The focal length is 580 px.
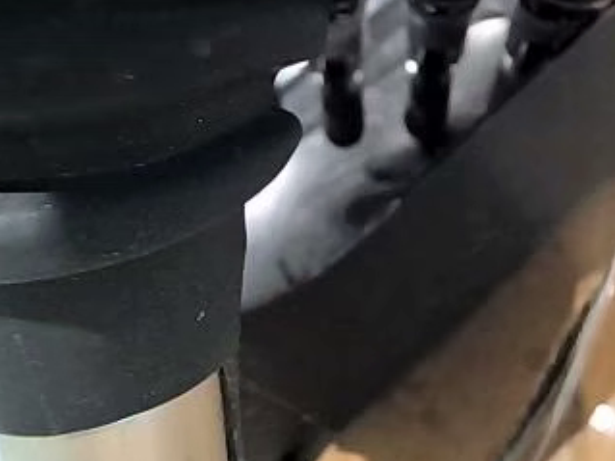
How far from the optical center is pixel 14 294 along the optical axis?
0.064 metres

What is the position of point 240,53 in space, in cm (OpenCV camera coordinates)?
(-0.7, -1.9, 6.4)

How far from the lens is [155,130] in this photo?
0.205 ft

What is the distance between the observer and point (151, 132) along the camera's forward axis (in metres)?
0.062

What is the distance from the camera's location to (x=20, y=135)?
0.059 meters

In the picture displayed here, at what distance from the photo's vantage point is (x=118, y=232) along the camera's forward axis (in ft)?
0.201

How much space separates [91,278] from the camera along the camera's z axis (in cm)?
6.4

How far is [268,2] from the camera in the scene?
0.216 feet

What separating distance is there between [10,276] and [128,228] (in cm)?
1.2

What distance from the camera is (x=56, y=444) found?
75mm

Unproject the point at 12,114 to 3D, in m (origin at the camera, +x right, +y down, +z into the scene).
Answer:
(-0.027, -0.011, 0.056)

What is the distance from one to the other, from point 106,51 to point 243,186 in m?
0.021

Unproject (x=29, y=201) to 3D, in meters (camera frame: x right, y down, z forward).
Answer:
(-0.027, -0.003, 0.060)

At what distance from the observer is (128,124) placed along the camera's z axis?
0.199 ft
